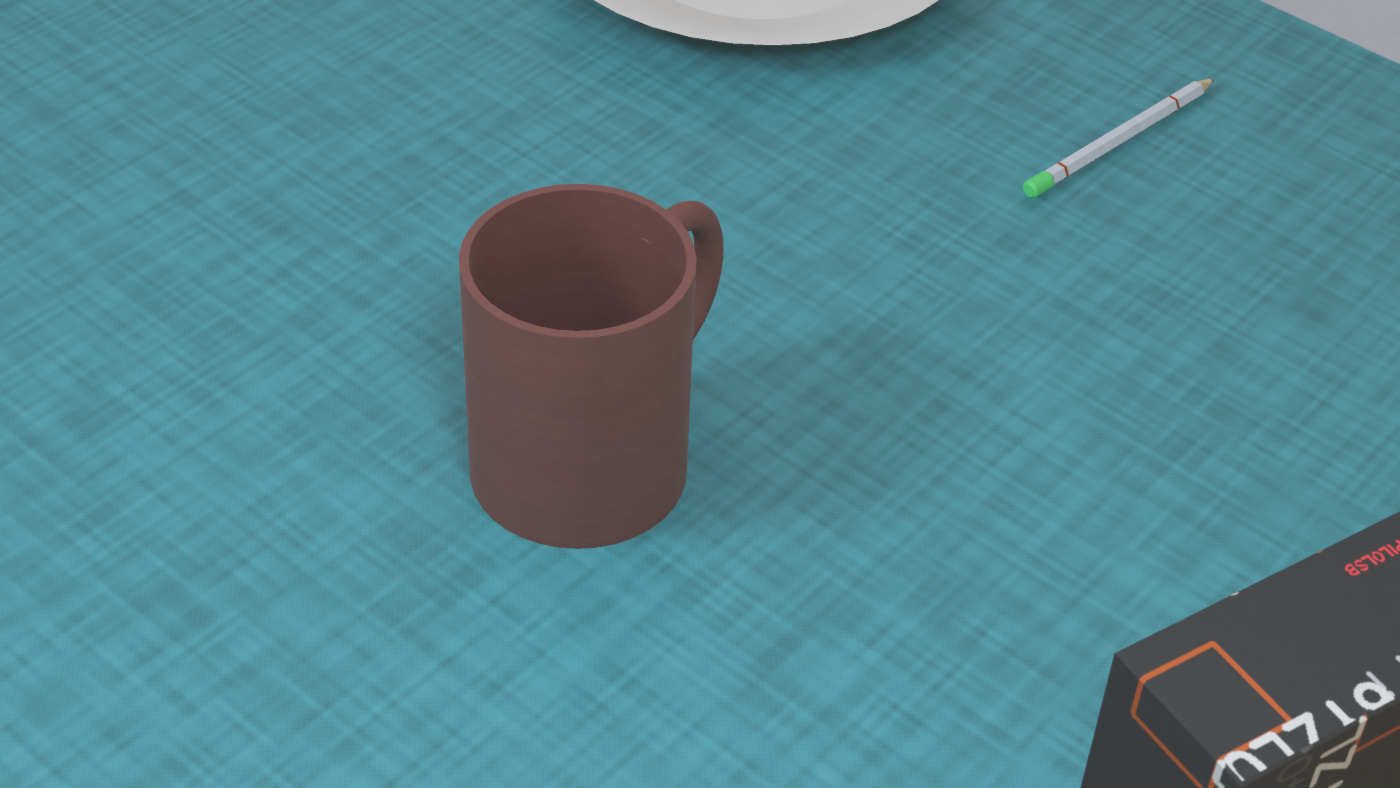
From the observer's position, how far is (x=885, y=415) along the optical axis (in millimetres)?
784

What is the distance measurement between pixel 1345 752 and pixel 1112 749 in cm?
5.0

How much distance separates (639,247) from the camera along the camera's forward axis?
2.391ft

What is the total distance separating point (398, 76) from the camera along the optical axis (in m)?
0.917

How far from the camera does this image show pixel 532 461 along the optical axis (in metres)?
0.709

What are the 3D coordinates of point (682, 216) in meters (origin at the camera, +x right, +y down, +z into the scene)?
(-0.006, -0.058, 0.731)

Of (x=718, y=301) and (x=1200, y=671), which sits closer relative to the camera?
(x=1200, y=671)

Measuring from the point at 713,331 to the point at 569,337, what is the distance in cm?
14.9

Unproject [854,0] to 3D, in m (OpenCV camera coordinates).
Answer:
(0.066, -0.168, 0.958)

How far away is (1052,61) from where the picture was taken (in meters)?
0.941

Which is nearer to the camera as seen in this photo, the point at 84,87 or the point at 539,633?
the point at 539,633

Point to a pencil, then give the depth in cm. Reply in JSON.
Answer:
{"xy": [1114, 138], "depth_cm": 89.3}

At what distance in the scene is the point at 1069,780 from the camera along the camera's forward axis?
673 millimetres

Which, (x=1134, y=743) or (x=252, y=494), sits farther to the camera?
(x=252, y=494)

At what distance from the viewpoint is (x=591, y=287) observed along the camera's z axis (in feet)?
2.454

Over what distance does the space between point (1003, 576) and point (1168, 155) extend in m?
0.243

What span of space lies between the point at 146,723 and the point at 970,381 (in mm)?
307

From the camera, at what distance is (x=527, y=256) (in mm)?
733
